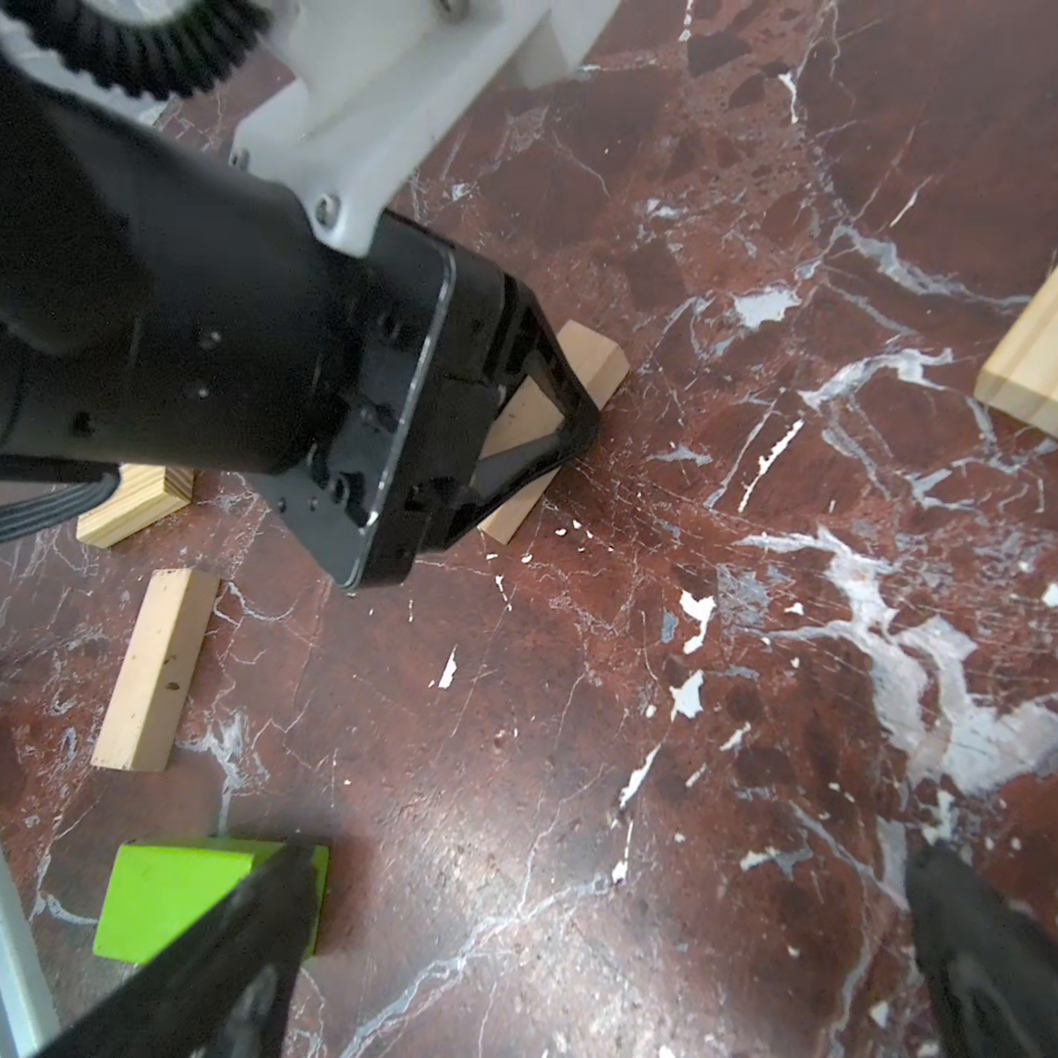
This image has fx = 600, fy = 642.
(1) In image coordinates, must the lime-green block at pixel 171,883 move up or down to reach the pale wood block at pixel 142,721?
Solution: up
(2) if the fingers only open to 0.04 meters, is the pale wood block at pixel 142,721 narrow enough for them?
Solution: yes
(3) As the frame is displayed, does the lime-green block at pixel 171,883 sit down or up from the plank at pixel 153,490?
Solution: down
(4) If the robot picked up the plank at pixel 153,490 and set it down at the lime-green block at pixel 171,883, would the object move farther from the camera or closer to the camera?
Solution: closer
